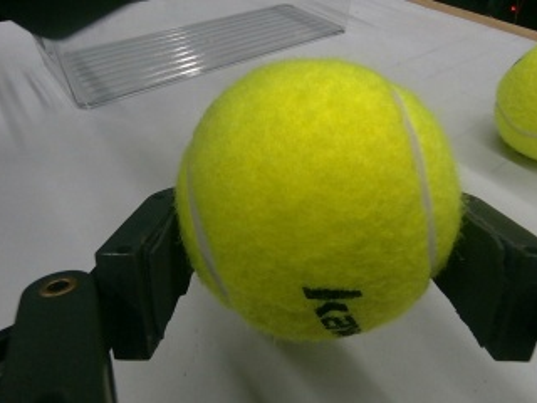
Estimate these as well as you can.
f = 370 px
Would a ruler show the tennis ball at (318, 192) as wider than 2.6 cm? yes
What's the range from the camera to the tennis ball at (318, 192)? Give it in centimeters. Depth: 5.0 cm.
